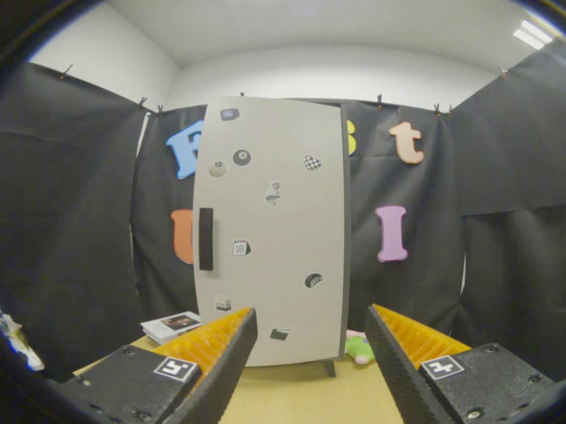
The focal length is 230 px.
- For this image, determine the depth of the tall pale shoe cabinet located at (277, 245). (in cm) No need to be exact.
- Maybe 52 centimeters.
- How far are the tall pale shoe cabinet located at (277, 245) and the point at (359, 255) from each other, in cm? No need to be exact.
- About 70 centimeters apart.
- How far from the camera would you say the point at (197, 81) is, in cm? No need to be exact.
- Roughly 180 centimeters.
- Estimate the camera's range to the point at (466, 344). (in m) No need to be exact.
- Depth: 0.74 meters.
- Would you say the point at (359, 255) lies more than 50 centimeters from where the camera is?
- Yes.
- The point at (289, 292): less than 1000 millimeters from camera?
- Yes.
